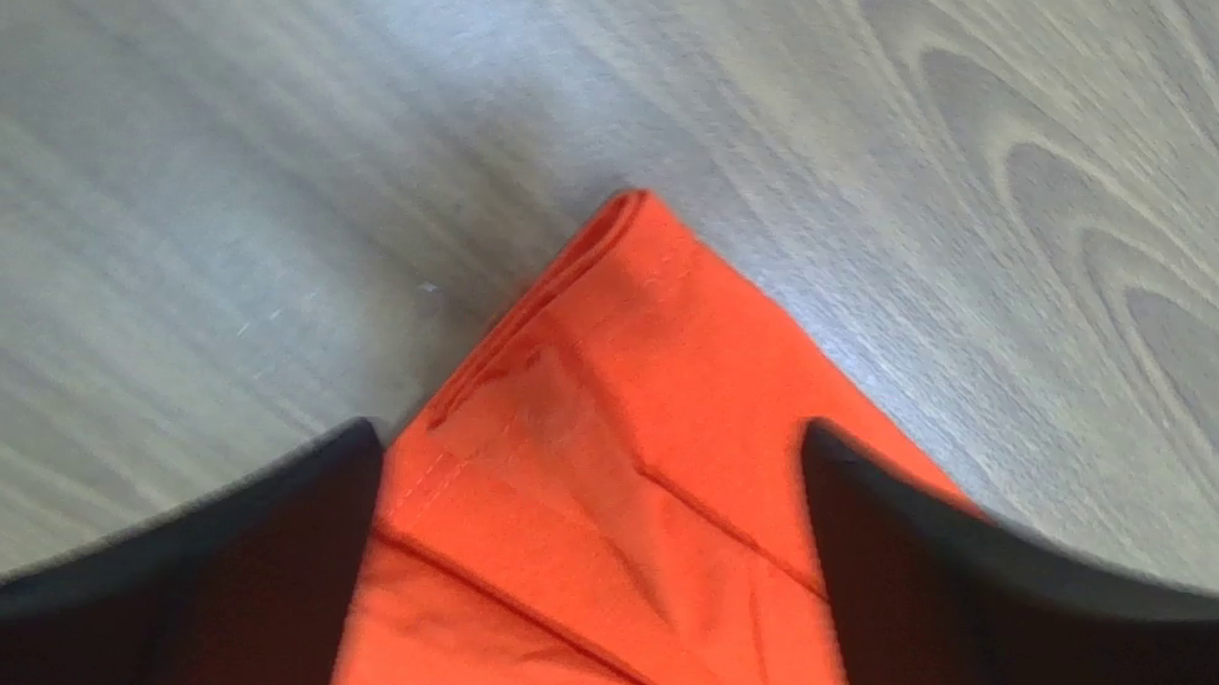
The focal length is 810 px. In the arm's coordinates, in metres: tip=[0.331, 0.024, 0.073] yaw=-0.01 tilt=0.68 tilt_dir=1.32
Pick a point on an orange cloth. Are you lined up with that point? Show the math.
Orange cloth: pixel (592, 635)
Going straight down, the gripper lands at: (557, 367)
Offset right in the picture ≈ 0.008 m
Offset up in the picture ≈ -0.077 m
Picture right, in the arm's axes = (cos(yaw), sin(yaw)) = (cos(-0.01), sin(-0.01)) = (1.000, -0.010)
Picture up, in the arm's axes = (-sin(yaw), cos(yaw)) = (0.010, 1.000)
Move = offset right × picture right + offset up × picture up = 0.008 × (1.000, -0.010) + (-0.077) × (0.010, 1.000) = (0.007, -0.077) m
Goal = tip + move = (0.331, 0.024) + (0.007, -0.077) = (0.338, -0.053) m
Distance to move = √(0.007² + (-0.077)²) = 0.077 m
Lined up (within 0.02 m)? 0.077 ≥ 0.02, so no
